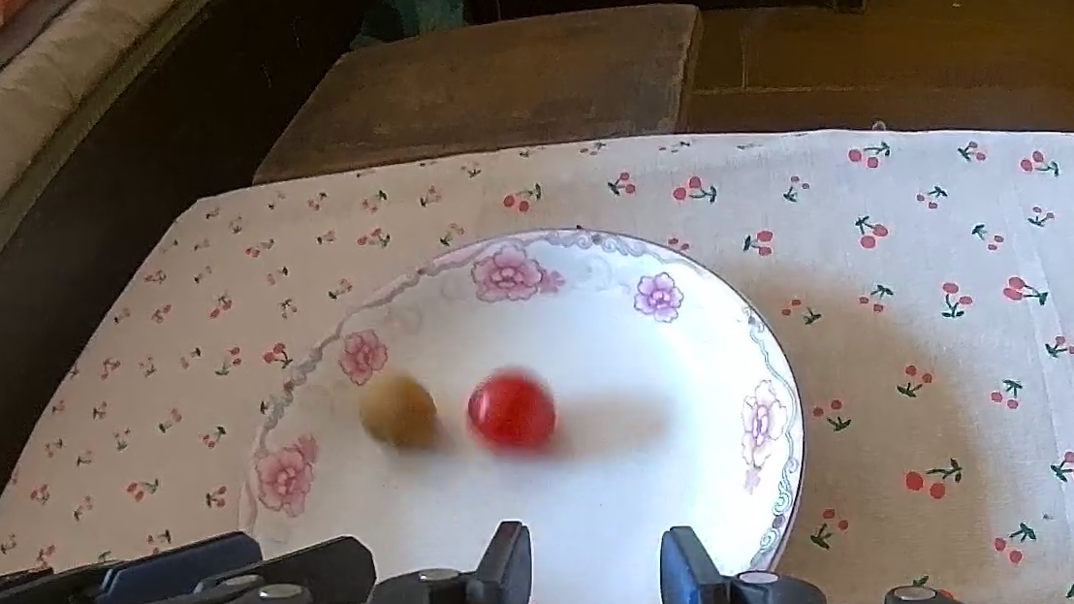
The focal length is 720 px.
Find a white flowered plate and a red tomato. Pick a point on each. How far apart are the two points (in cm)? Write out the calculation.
White flowered plate: pixel (673, 389), depth ~ 23.9 cm
Red tomato: pixel (512, 411), depth ~ 23.2 cm
Offset across the image ~ 5.3 cm
Depth offset = 23.9 - 23.2 = 0.7 cm
Total distance = sqrt(offset across the image**2 + depth offset**2) = sqrt(5.3**2 + 0.7**2) = 5.3 cm
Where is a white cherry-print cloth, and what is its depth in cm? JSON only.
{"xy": [1045, 425], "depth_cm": 20.4}
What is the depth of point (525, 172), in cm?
33.6
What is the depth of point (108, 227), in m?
0.400
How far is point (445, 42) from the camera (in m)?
0.459
